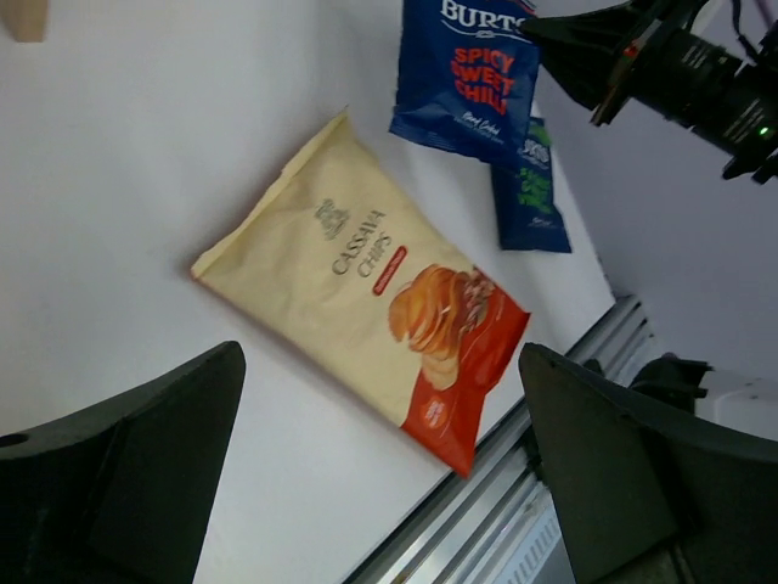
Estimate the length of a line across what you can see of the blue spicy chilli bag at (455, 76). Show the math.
Actual size ≈ 10.9 cm
Edges: (399, 71), (534, 85)
Apparent size = √((534 − 399)² + (85 − 71)²) = 136 px
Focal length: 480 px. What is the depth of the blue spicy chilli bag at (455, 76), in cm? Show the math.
Distance from the camera = focal length × actual size / apparent size = 480 × 10.9 / 136 = 38.5 cm
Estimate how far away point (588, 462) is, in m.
0.104
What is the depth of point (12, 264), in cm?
25.6
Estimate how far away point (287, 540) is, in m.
0.318
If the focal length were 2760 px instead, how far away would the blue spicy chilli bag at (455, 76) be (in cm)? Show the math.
Distance from the camera = focal length × actual size / apparent size = 2760 × 10.9 / 136 = 221.2 cm
